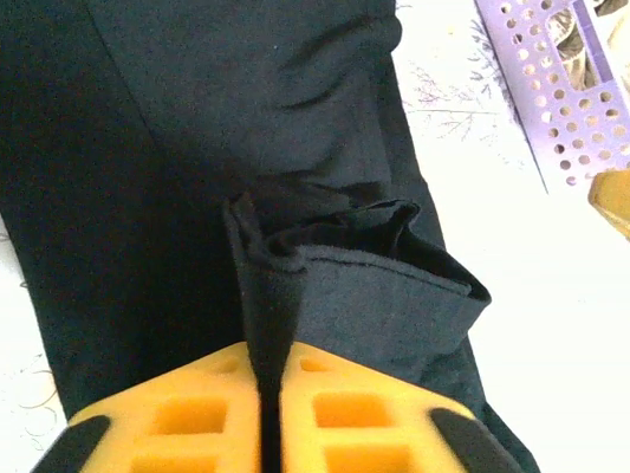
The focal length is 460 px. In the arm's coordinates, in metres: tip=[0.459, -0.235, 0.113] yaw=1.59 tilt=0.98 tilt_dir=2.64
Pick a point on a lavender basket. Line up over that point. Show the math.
Lavender basket: pixel (580, 131)
Going straight down, the gripper lands at: (123, 365)
Offset right in the image ≈ 0.352 m
Offset up in the image ≈ 0.178 m
Image right, in the arm's axes = (cos(yaw), sin(yaw)) = (cos(1.59), sin(1.59)) = (-0.019, 1.000)
Image up, in the arm's axes = (-sin(yaw), cos(yaw)) = (-1.000, -0.019)
Move = offset right · image right + offset up · image up = 0.352 · (-0.019, 1.000) + 0.178 · (-1.000, -0.019) = (-0.185, 0.349) m
Target = tip + move = (0.459, -0.235) + (-0.185, 0.349) = (0.274, 0.114) m
Distance to move = √((-0.185)² + 0.349²) = 0.395 m
Lined up before the move (within 0.02 m)? 0.395 ≥ 0.02, so no
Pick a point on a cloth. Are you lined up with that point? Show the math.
Cloth: pixel (163, 66)
Going straight down, the gripper lands at: (123, 365)
Offset right in the image ≈ 0.003 m
Offset up in the image ≈ 0.119 m
Image right, in the arm's axes = (cos(yaw), sin(yaw)) = (cos(1.59), sin(1.59)) = (-0.019, 1.000)
Image up, in the arm's axes = (-sin(yaw), cos(yaw)) = (-1.000, -0.019)
Move = offset right · image right + offset up · image up = 0.003 · (-0.019, 1.000) + 0.119 · (-1.000, -0.019) = (-0.119, 0.001) m
Target = tip + move = (0.459, -0.235) + (-0.119, 0.001) = (0.340, -0.234) m
Distance to move = √((-0.119)² + 0.001²) = 0.119 m
Lined up (within 0.02 m)? 0.119 ≥ 0.02, so no
